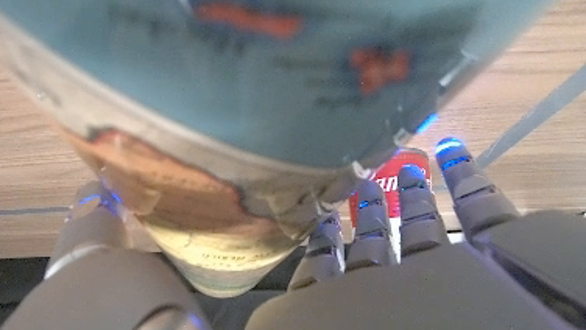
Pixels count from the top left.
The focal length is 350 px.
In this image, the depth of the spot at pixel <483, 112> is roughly 22.9 centimetres.
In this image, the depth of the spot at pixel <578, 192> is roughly 39.5 centimetres.
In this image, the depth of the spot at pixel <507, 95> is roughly 21.3 centimetres.
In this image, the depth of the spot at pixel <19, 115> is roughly 19.5 centimetres.
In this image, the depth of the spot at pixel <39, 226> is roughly 41.1 centimetres.
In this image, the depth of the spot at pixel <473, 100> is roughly 21.5 centimetres.
